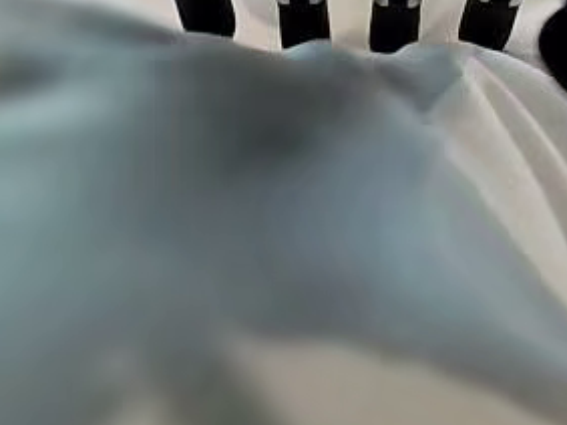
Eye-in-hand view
Say which is nearer to the lens: the point at (x=246, y=111) or the point at (x=39, y=369).
The point at (x=39, y=369).
i need the depth for the point at (x=429, y=224)
13.3 cm.
Estimate the real-world distance between the point at (x=260, y=184) and the point at (x=429, y=224).
3.7 cm.
Work out whether the point at (x=358, y=387) or the point at (x=260, y=184) is the more distant one.
The point at (x=260, y=184).
How far does the point at (x=497, y=272) lie from the point of view of this shot?
12.7 cm.
